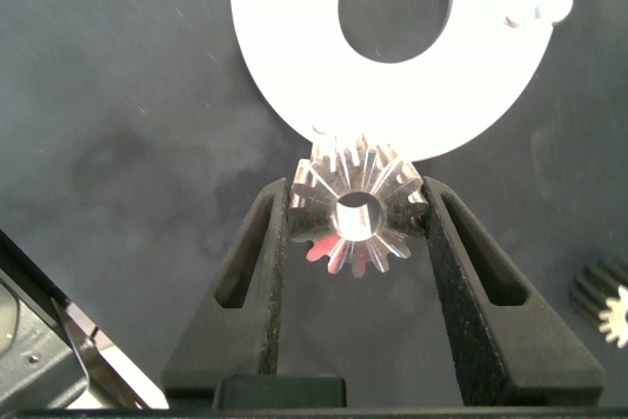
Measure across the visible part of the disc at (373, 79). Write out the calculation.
Physical size ≈ 12.4 cm
Edges: (253, 79), (529, 79)
Size in the image = 529 − 253 = 276 px
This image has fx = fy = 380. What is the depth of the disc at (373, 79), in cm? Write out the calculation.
Distance from the camera = focal length × physical size ÷ size in the image = 380 × 12.4 ÷ 276 = 17.1 cm
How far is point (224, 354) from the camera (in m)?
0.067
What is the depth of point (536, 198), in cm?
19.7
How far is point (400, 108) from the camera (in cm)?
17.6
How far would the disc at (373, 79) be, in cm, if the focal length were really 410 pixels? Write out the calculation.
Distance from the camera = focal length × physical size ÷ size in the image = 410 × 12.4 ÷ 276 = 18.4 cm
